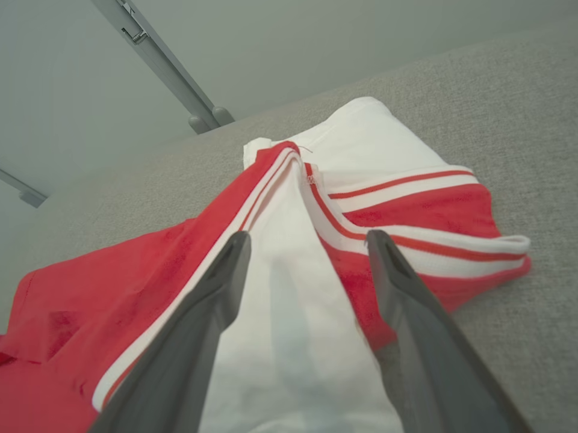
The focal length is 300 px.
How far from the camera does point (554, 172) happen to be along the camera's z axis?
0.403ft

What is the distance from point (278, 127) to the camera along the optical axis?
0.818 feet

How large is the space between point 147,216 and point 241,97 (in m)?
0.438

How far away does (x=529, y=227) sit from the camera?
118 mm

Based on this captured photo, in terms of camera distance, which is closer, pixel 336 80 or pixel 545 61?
pixel 545 61

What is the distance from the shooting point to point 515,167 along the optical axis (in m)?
0.133

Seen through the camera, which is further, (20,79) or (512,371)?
(20,79)

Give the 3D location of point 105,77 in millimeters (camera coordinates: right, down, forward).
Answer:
(-392, -297, 631)

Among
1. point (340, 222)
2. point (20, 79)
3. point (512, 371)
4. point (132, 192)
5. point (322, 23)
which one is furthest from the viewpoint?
point (20, 79)

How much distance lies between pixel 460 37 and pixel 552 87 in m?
0.381

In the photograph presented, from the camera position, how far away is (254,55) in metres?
0.539

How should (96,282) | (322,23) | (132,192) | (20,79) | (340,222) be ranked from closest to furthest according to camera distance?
(340,222)
(96,282)
(132,192)
(322,23)
(20,79)

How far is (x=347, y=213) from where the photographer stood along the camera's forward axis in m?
0.152

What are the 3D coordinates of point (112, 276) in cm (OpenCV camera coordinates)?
(-13.2, 4.5, 22.4)

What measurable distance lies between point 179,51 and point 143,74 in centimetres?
11.8

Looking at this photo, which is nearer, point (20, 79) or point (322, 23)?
point (322, 23)

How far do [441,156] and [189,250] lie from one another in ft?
0.485

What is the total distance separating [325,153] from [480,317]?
0.397 ft

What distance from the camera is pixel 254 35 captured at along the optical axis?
508 millimetres

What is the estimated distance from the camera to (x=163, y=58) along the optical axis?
576 millimetres

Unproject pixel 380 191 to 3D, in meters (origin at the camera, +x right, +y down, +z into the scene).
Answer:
(0.046, -0.013, 0.149)

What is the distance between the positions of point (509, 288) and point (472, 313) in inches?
0.66

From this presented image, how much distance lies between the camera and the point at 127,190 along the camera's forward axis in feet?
1.030
